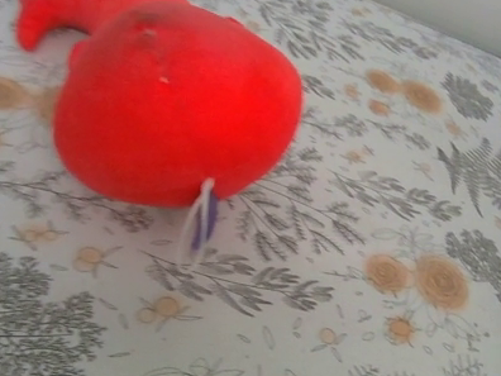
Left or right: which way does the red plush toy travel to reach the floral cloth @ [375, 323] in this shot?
right
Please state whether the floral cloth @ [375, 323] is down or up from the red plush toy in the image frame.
down
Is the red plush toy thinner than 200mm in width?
yes
